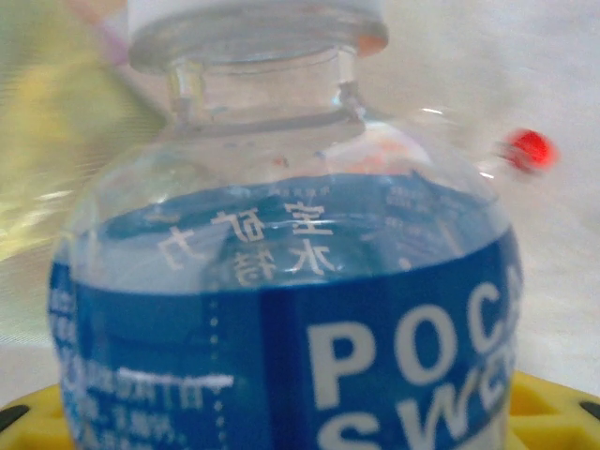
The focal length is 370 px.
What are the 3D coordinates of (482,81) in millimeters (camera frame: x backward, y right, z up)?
(-330, 169, 131)

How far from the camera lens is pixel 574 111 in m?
0.285

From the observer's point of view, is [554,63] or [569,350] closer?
[569,350]

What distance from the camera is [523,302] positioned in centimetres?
26.0

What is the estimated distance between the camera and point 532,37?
12.61 inches

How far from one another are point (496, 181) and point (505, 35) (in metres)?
0.146

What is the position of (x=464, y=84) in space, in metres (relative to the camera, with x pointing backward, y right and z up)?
(-0.337, 0.156, 0.130)

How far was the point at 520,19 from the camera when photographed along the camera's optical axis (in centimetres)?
33.1

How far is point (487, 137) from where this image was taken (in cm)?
31.1

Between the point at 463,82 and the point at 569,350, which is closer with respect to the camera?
the point at 569,350

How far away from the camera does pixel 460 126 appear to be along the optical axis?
0.325 meters

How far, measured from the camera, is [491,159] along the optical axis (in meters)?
0.303

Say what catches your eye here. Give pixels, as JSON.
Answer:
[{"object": "blue-labelled bottle", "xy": [281, 309]}]

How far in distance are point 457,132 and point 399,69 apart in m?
0.101

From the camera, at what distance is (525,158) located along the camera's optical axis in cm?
25.5

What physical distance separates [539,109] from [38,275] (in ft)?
1.245

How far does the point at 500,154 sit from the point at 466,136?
3.3 centimetres

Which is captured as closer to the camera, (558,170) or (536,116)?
(558,170)
